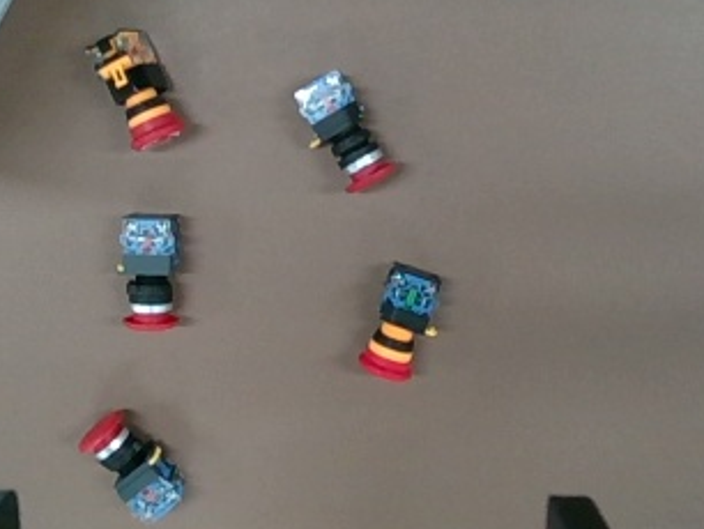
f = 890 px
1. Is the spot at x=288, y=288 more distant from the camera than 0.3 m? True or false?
True.
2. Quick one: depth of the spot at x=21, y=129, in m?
Somewhere near 0.609 m.
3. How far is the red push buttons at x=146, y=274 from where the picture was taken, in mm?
606 mm.
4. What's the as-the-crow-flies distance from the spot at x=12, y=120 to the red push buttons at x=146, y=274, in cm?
Just about 14.2 cm.
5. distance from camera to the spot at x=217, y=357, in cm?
About 64.4 cm from the camera.
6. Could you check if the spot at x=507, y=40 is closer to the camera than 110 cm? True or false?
True.
